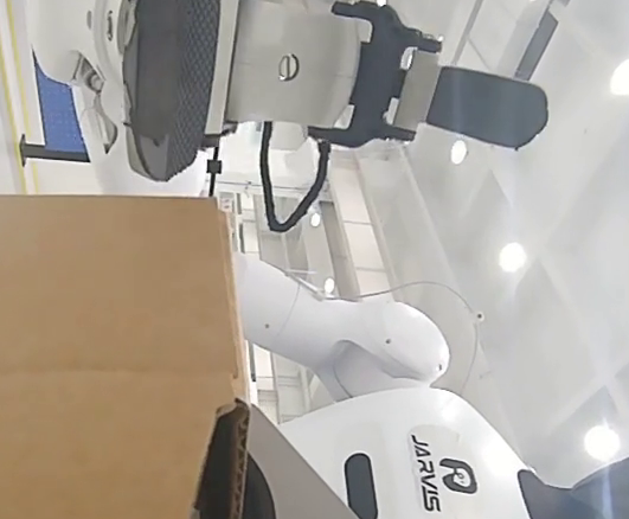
Q1. Tell me the depth offset from point 62,135 to point 590,456. Round it. Reply in plain English.
A1. The gap is 4 ft.

Q2. What is the distance between the camera and point 422,157? Round it. Reply in plain English.
A2. Approximately 24 ft.

Q3. Compute the depth of point 373,228 in camera coordinates. Round it. Reply in plain English.
A3. It's 23 ft away.

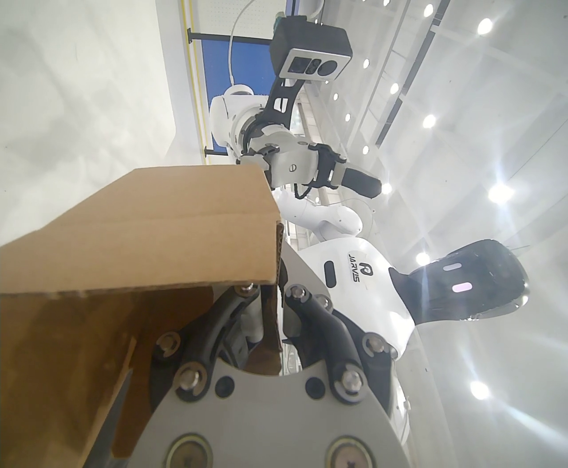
Q4. What is the distance between the camera and point 485,352? Round it. Reply in plain English.
A4. Approximately 10 ft.

